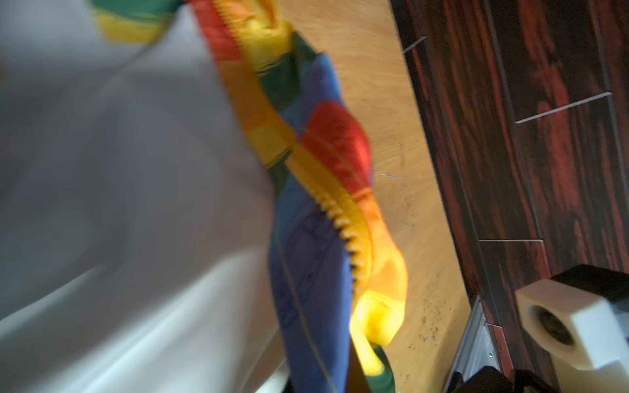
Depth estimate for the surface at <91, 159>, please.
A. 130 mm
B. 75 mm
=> A.
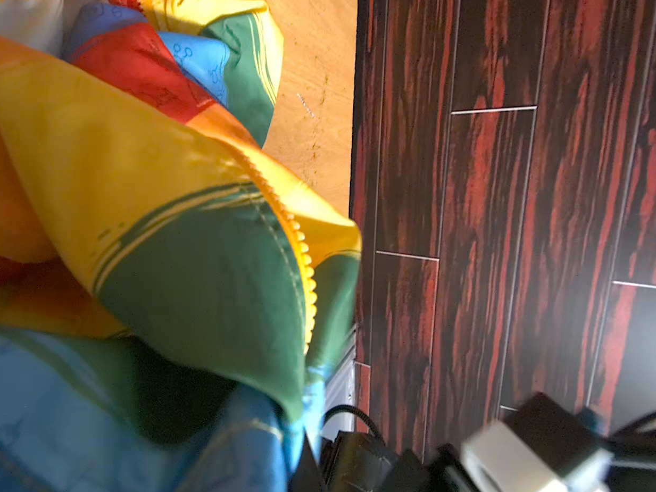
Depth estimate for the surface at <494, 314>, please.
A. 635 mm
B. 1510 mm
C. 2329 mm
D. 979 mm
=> A.
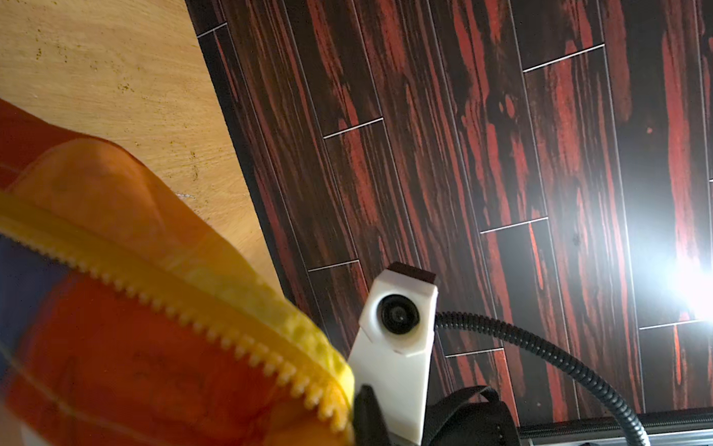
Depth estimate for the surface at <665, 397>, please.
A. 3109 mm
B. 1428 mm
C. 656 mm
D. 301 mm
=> C.
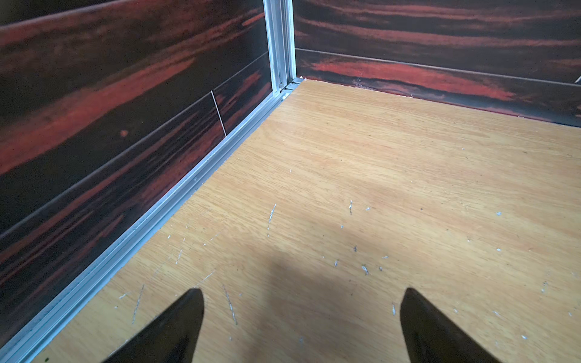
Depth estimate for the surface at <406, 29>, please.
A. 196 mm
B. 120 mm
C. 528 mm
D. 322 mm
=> D.
